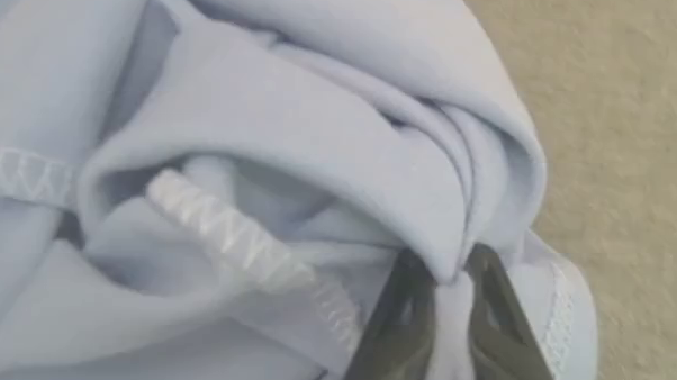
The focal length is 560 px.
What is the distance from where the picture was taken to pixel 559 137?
7.46 inches

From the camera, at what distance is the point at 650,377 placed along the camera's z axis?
148mm

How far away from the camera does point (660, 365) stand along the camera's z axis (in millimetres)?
149

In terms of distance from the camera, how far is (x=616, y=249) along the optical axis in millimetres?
167

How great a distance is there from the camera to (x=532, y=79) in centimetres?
20.3
